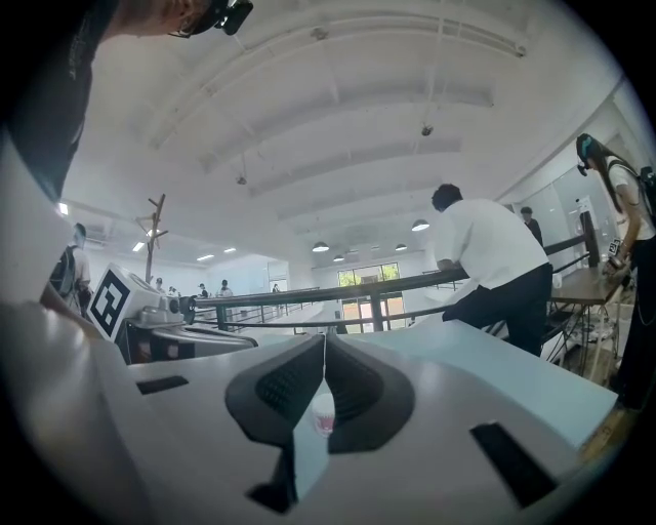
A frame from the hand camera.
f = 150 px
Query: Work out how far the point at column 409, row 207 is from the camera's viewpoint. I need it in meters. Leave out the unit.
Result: 4.96
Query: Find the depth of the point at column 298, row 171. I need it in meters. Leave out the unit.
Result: 3.49
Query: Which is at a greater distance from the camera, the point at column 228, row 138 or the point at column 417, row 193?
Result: point at column 417, row 193
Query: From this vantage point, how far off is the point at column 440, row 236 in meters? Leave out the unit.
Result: 0.81
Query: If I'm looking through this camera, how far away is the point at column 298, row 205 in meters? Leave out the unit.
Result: 4.64
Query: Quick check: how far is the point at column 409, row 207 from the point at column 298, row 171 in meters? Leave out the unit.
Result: 3.93
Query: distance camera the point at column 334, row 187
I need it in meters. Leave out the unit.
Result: 4.06
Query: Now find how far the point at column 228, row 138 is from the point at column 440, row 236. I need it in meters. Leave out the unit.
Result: 3.45
